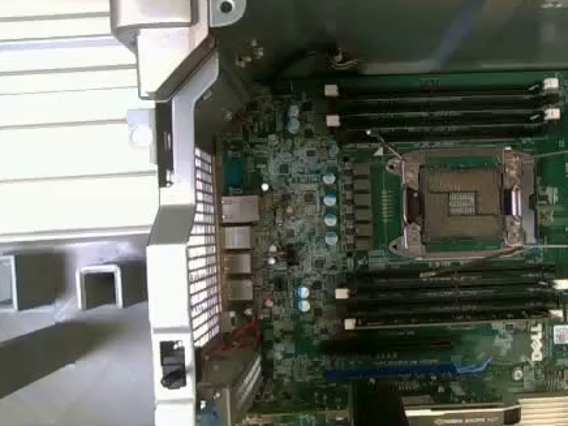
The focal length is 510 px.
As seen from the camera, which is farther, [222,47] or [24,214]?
[24,214]

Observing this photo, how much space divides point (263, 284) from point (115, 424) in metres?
0.154

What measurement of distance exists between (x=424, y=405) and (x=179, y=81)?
214mm

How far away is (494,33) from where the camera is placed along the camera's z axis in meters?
0.285

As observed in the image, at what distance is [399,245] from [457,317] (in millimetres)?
63

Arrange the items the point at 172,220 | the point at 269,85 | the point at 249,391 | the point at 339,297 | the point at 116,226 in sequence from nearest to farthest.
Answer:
the point at 172,220 < the point at 249,391 < the point at 339,297 < the point at 269,85 < the point at 116,226

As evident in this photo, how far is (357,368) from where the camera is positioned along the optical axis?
35.3 cm

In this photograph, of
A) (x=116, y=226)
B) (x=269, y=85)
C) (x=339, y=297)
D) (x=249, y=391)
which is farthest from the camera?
(x=116, y=226)

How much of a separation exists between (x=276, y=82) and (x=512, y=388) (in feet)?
0.893

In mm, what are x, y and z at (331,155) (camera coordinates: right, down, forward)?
(34, -40, 359)

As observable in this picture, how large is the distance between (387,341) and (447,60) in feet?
0.637

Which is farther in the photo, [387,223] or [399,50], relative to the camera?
[387,223]

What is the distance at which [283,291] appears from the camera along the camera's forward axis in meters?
0.358

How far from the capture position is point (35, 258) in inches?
14.66

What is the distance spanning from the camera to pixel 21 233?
0.396m

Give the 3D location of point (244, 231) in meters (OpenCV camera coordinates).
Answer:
(-0.025, 0.012, 0.336)

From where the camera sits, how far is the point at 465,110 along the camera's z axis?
0.351 meters

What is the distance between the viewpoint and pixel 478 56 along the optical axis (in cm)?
32.4

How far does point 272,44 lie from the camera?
0.297 metres

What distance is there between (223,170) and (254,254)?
61 millimetres

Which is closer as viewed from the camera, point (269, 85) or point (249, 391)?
point (249, 391)

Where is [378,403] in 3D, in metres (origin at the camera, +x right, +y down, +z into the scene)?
(0.024, 0.049, 0.127)

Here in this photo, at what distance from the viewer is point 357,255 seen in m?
0.355
